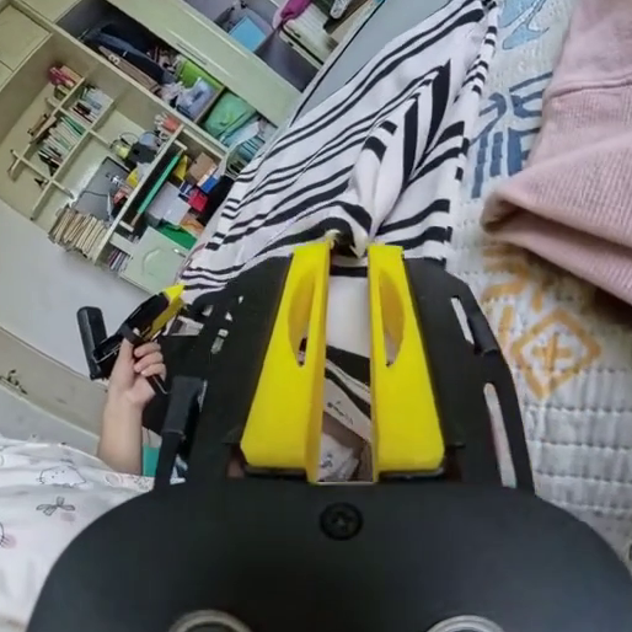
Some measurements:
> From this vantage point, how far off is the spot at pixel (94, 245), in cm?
295.6 cm
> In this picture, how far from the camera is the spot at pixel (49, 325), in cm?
336.2 cm
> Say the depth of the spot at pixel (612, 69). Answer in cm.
12.2 cm
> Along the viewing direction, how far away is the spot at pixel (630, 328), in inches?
4.9 in
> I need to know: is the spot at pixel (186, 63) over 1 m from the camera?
yes
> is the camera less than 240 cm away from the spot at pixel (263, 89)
no
